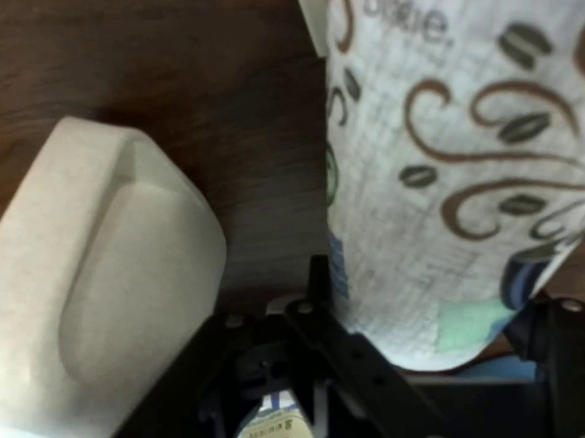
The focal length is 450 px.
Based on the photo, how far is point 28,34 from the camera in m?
0.155

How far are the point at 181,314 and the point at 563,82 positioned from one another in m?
0.128

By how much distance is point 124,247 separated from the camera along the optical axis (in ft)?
0.465

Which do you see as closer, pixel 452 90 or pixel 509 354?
pixel 452 90

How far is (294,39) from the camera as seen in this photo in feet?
0.493

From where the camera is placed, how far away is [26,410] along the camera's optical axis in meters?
0.102

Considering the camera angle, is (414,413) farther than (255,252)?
No

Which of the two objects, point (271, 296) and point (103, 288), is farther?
point (271, 296)

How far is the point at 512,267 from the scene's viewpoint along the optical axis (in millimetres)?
95

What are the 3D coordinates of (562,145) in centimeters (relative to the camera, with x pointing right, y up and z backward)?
(4.4, 1.2, -6.9)

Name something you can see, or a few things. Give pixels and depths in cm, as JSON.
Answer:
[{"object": "white container", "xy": [138, 273], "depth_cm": 14.1}, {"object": "cup", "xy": [461, 152], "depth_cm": 7.6}]

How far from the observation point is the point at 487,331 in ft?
0.395

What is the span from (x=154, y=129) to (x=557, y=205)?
141 millimetres

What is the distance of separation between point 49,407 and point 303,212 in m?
0.115

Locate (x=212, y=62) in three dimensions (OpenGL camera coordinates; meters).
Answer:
(-0.027, 0.054, -0.156)

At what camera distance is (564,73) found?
0.061m

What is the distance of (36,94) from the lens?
0.547 feet

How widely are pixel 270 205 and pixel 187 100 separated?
0.053m
